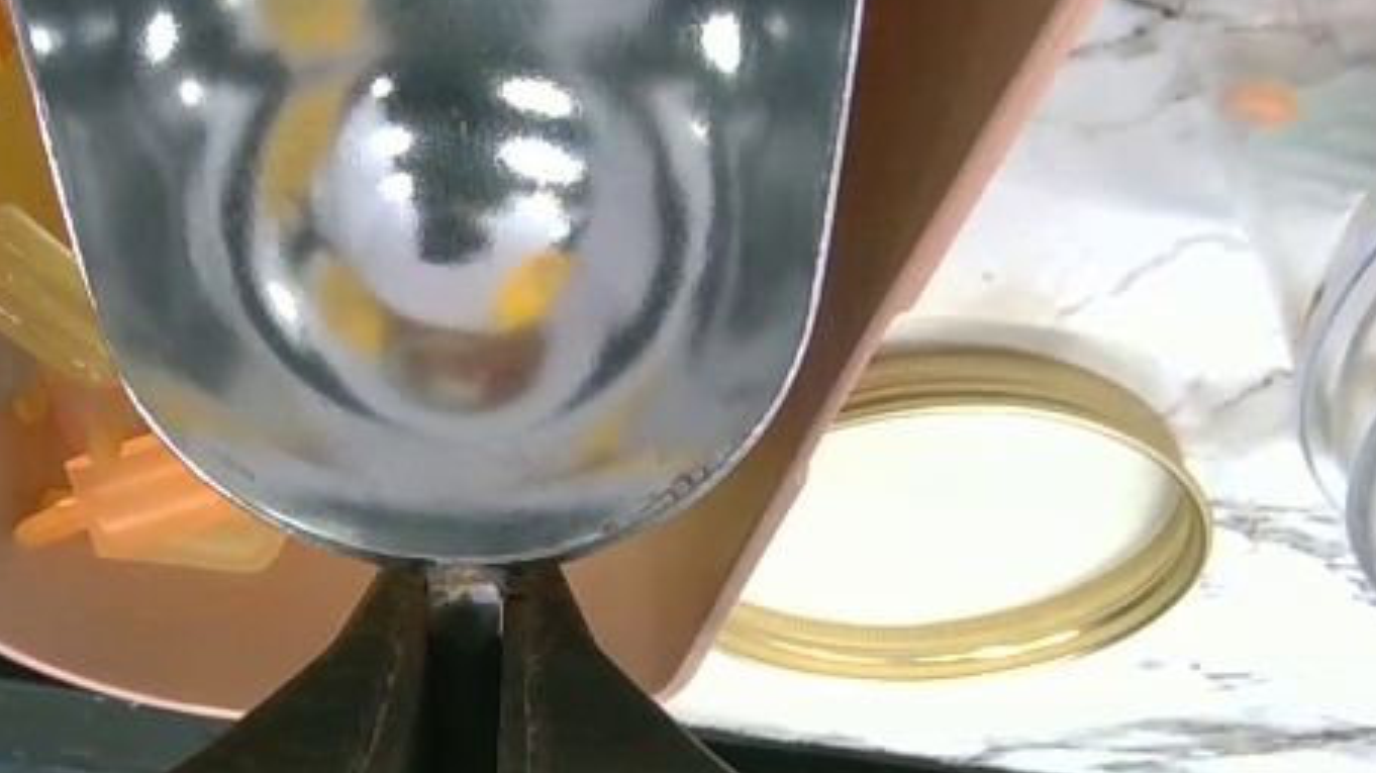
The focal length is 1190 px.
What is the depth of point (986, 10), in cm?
8.3
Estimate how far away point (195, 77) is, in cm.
8.7
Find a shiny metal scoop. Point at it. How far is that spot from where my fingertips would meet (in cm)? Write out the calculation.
Where the fingertips would meet: pixel (480, 576), depth: about 14.9 cm
Shiny metal scoop: pixel (437, 4), depth: about 8.3 cm
Forward = object depth - fingertip depth = 8.3 - 14.9 = -6.6 cm
Right of the fingertips: about 0.0 cm
Down from the fingertips: about -4.9 cm
Total distance = sqrt(forward^2 + right^2 + down^2) = sqrt((-6.6)^2 + 0.0^2 + (-4.9)^2) = 8.2 cm
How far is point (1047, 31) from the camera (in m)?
0.07
